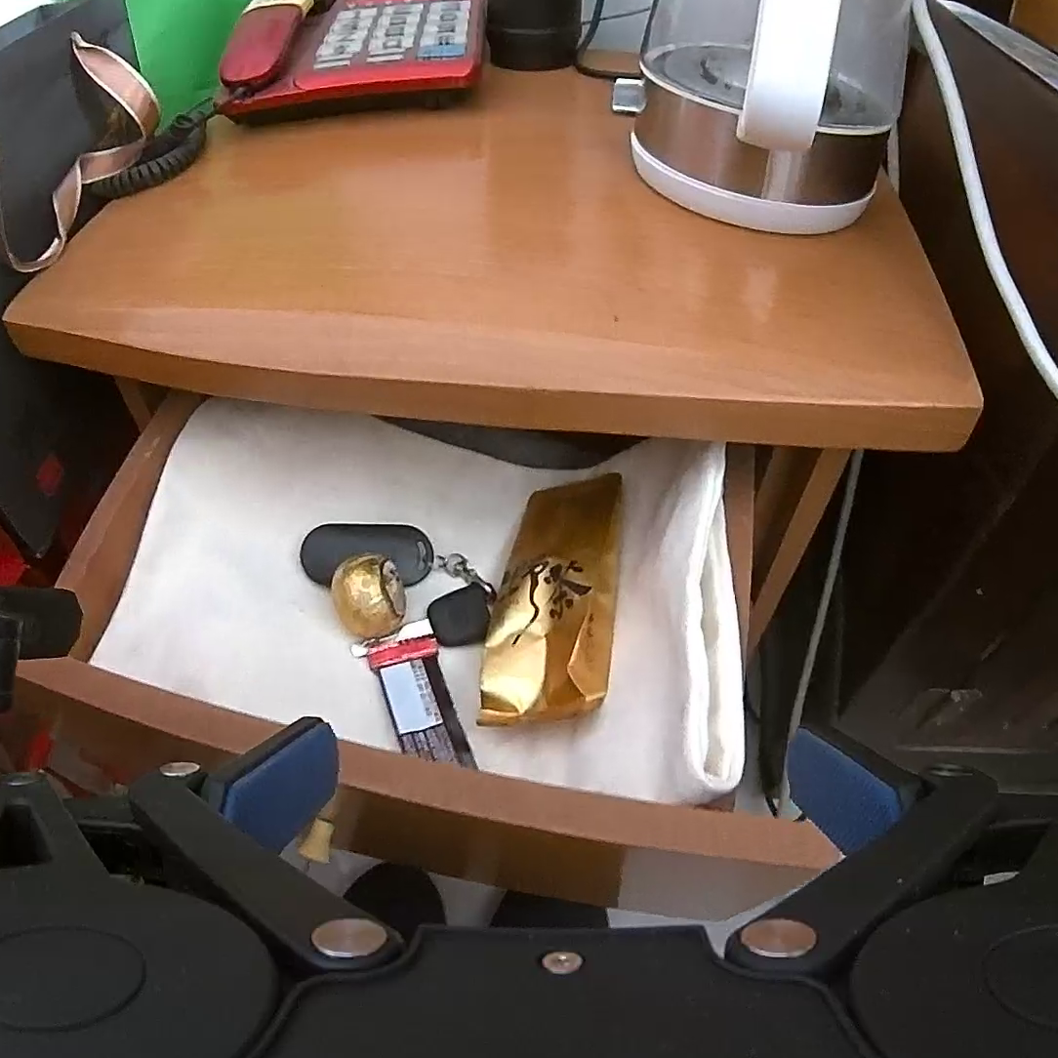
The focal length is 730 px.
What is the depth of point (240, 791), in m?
0.09
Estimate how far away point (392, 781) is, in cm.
20.9
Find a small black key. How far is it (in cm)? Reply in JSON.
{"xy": [459, 618], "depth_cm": 35.7}
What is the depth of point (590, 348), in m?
0.27
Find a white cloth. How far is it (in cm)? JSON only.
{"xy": [250, 549], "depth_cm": 35.7}
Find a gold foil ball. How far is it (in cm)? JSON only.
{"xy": [369, 594], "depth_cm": 32.8}
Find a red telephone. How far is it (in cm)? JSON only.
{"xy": [358, 47], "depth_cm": 38.4}
